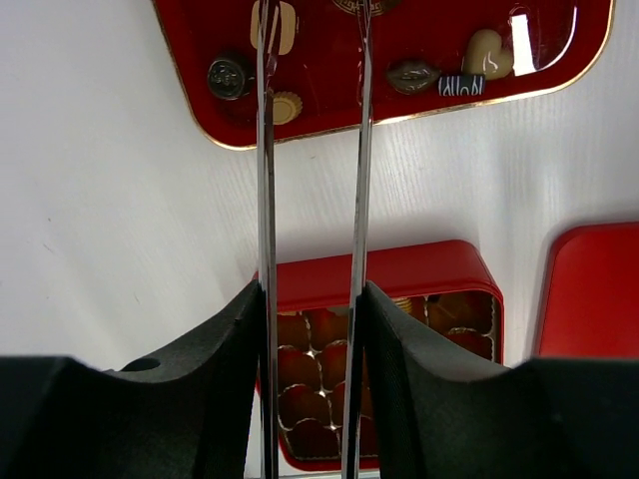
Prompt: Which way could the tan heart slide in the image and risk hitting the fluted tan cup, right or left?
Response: left

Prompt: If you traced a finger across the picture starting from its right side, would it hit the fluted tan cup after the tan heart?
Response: yes

